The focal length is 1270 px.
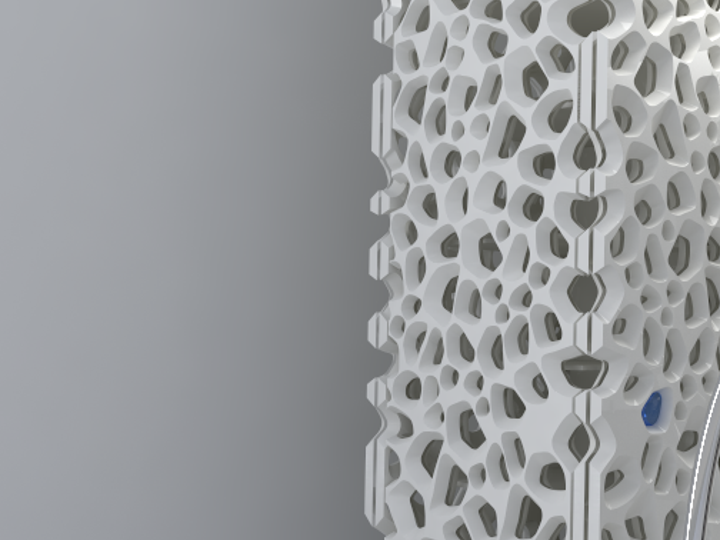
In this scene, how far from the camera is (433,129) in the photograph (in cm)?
505

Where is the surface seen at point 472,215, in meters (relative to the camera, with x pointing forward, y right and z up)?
(4.80, 0.43, 0.21)

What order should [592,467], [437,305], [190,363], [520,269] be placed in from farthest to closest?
[190,363]
[437,305]
[520,269]
[592,467]

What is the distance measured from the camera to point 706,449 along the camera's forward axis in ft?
10.5

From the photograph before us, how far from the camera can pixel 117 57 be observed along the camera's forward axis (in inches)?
225

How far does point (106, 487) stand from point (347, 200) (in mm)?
1877

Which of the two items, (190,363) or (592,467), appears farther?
(190,363)

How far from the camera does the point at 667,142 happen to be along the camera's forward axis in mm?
4703

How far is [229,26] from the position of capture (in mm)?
6077

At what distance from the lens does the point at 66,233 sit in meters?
5.54

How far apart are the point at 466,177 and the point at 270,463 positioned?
2020 millimetres

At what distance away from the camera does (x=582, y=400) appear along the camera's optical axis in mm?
4323

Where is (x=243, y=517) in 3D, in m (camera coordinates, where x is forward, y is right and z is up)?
(6.04, -0.55, -1.17)

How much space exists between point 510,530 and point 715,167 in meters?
1.61

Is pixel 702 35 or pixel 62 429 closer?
pixel 702 35

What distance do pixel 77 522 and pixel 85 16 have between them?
84.9 inches

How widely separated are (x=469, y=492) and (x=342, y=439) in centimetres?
177

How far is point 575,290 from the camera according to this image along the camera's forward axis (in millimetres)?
5602

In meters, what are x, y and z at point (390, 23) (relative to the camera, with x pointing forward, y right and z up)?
(5.22, 0.13, 1.00)

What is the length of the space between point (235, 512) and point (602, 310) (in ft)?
7.95

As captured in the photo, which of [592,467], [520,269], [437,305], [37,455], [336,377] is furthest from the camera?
[336,377]

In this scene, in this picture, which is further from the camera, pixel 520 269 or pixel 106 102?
pixel 106 102

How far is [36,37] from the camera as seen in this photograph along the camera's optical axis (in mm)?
5480
